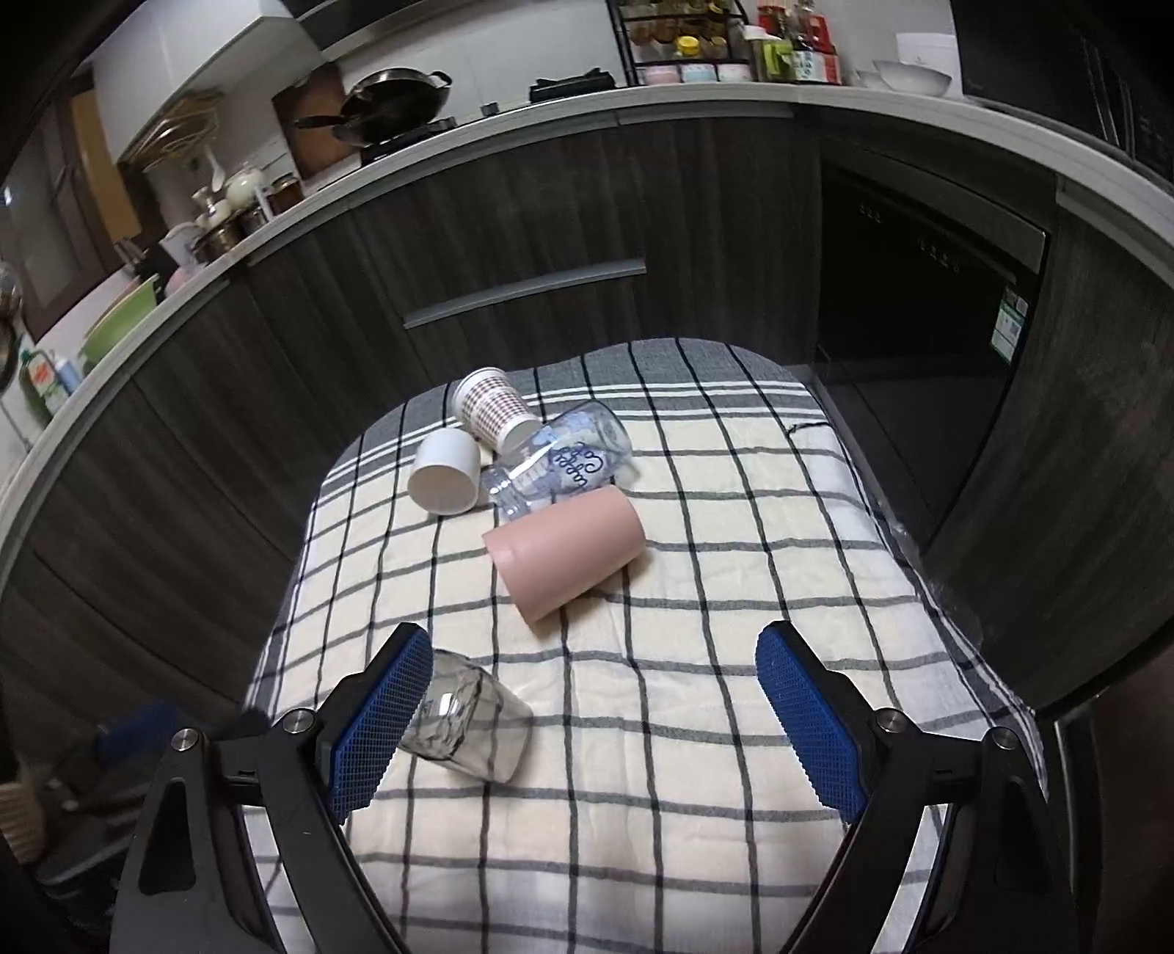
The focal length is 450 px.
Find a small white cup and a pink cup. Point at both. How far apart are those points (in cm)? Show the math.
Small white cup: at (446, 472), depth ≈ 39.5 cm
Pink cup: at (552, 555), depth ≈ 30.5 cm
Offset in the image plane ≈ 12.3 cm
Depth offset = 39.5 - 30.5 = 9.0 cm
Total distance = sqrt(offset in the image plane^2 + depth offset^2) = sqrt(12.3^2 + 9.0^2) = 15.2 cm
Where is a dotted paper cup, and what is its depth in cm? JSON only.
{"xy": [486, 402], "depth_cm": 44.3}
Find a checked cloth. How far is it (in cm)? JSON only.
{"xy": [658, 816], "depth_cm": 22.9}
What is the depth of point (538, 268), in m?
0.909
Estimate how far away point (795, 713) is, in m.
0.086
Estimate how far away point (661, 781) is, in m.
0.245
